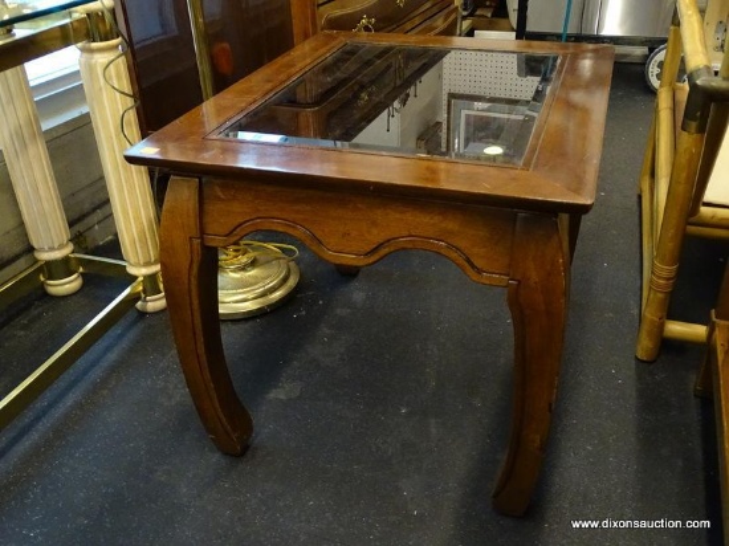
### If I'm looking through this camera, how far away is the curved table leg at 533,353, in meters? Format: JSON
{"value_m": 1.5}

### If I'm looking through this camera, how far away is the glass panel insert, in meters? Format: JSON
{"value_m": 1.6}

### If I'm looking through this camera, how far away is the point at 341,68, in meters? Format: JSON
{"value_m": 1.8}

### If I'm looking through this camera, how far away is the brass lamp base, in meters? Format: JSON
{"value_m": 2.2}

